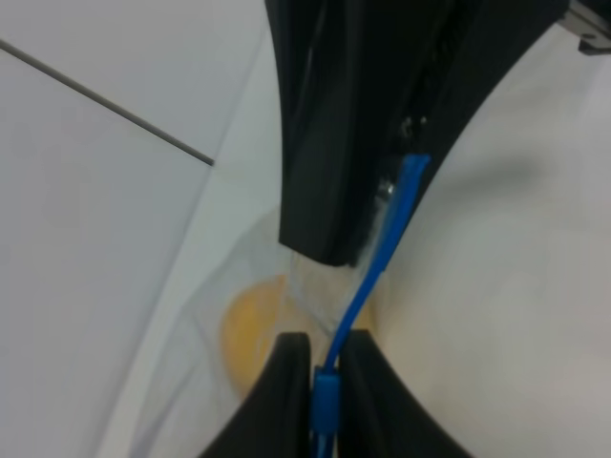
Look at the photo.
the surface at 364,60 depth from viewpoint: 9.1 centimeters.
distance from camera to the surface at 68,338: 52.1 centimeters.
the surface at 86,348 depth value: 53.1 centimeters.
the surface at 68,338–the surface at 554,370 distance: 42.4 centimeters.
